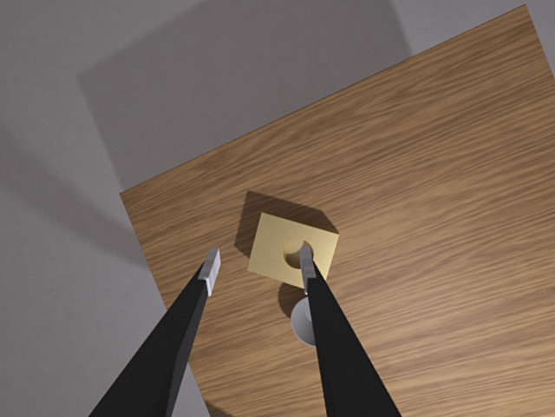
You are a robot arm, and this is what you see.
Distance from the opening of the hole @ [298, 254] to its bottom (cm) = 3
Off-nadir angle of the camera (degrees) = 10
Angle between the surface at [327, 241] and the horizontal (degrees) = 0
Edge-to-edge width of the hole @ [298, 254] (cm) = 5
